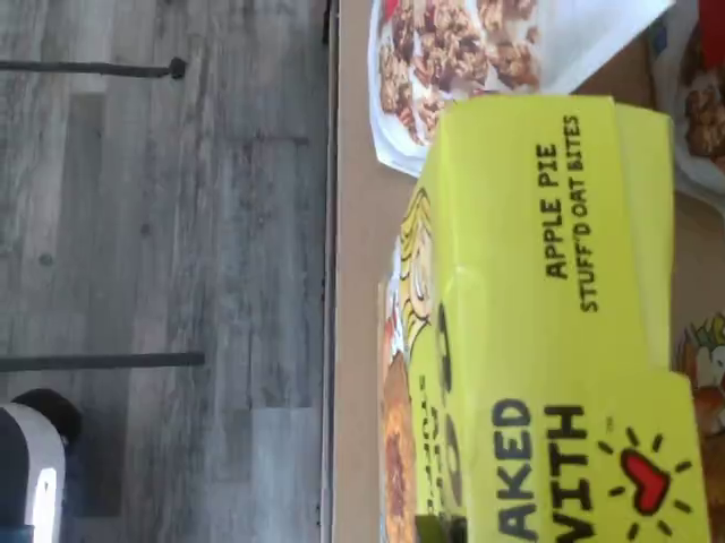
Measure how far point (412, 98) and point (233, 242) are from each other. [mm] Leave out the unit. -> 820
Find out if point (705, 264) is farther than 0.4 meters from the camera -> No
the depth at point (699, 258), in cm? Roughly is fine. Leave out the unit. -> 30
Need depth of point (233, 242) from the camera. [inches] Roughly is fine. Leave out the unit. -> 41
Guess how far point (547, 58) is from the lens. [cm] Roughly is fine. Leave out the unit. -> 19
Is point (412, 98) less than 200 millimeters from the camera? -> No
